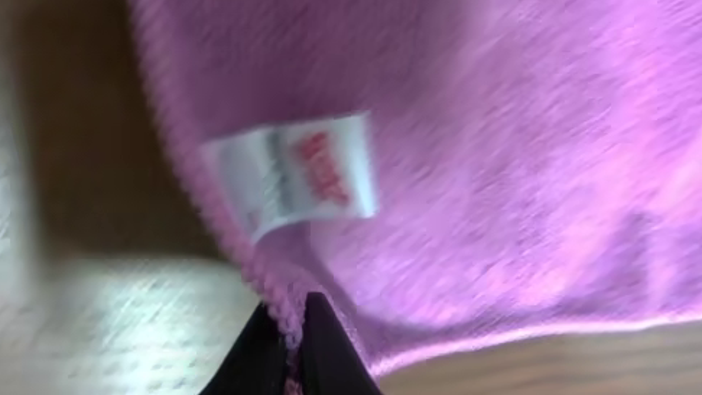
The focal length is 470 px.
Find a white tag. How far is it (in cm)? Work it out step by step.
Position in the image: (292, 168)
Opposite edges: (227, 190), (369, 160)
Size in the image = √((369 - 227)² + (190 - 160)²) = 145 px
Actual size ≈ 3.4 cm
Depth = focal length × actual size / size in the image = 470 × 3.4 / 145 = 11.0 cm
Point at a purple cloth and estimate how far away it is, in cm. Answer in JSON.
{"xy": [516, 18], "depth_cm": 11.4}
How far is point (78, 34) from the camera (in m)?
0.081
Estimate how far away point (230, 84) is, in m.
0.101
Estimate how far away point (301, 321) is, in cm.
7.9
